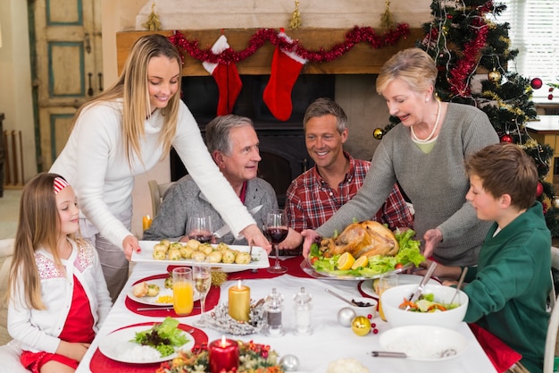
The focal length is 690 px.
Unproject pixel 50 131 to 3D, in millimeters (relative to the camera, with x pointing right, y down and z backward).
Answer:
(-2316, -551, -7016)

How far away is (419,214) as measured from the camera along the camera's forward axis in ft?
8.11

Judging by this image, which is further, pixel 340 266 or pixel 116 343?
pixel 340 266

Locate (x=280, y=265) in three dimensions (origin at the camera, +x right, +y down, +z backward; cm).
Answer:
(0, 26, -233)

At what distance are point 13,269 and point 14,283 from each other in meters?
0.04

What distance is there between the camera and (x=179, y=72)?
231 cm

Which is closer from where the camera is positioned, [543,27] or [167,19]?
[167,19]

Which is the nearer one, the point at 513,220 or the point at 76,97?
the point at 513,220

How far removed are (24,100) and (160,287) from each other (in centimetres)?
540

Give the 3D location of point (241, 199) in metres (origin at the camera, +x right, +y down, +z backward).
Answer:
(-0.15, 0.05, -2.70)

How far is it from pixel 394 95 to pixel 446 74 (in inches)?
70.0

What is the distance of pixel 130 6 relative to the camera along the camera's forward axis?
448 cm

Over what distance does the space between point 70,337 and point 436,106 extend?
1.38 metres

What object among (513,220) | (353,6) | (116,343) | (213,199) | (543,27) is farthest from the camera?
(543,27)

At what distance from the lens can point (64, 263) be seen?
2.06 metres

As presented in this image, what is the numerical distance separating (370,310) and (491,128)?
0.86m

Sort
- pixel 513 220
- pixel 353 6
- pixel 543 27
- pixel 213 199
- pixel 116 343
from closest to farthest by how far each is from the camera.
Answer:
1. pixel 116 343
2. pixel 513 220
3. pixel 213 199
4. pixel 353 6
5. pixel 543 27

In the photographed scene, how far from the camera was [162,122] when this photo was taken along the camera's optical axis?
2406mm

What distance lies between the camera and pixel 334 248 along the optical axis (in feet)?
6.99

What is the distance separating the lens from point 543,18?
6410 millimetres

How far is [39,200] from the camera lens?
79.5 inches

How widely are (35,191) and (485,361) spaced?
1.31m

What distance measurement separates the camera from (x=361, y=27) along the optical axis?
443 cm
